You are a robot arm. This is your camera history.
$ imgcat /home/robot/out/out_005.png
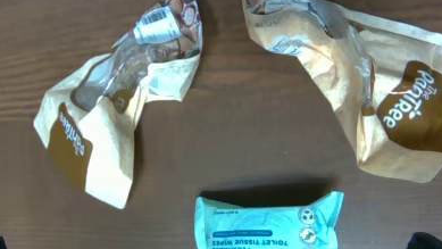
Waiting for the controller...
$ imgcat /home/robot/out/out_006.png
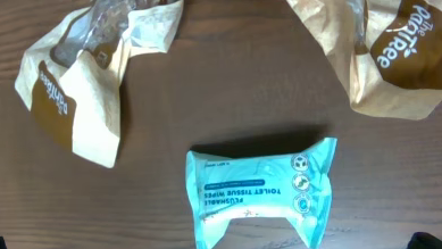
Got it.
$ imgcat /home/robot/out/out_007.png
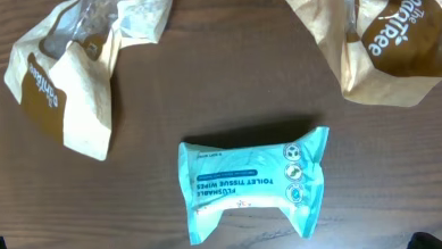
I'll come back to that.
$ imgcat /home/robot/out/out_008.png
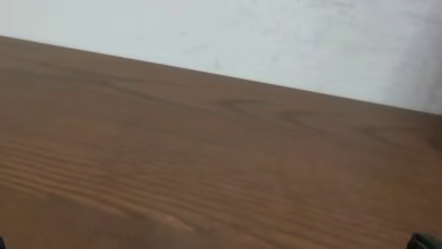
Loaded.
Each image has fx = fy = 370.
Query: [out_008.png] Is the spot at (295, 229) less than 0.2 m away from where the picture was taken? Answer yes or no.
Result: No.
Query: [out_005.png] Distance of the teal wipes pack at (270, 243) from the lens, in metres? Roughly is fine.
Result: 0.29
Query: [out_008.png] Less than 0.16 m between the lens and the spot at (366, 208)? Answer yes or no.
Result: No.
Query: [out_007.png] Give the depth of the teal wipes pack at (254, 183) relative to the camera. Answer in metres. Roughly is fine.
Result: 0.28
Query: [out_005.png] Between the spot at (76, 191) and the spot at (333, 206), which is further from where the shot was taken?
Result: spot at (76, 191)
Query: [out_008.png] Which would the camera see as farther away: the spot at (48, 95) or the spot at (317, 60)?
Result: spot at (317, 60)
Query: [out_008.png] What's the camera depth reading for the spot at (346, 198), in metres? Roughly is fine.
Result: 0.40
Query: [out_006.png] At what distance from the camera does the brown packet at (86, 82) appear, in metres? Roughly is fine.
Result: 0.30
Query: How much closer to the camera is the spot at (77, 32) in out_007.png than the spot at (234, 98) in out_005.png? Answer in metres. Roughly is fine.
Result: 0.05
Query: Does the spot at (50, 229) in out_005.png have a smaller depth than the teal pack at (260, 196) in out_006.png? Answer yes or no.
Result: No.
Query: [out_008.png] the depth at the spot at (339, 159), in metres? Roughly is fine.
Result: 0.46
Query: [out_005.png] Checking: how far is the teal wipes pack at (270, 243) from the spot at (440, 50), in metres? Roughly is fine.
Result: 0.21
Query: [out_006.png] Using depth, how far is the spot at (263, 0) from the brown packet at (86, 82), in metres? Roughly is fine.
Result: 0.17
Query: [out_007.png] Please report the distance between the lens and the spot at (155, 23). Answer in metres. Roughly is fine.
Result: 0.30
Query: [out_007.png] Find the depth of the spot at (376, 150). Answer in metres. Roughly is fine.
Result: 0.31
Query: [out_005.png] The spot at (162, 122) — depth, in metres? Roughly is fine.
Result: 0.37
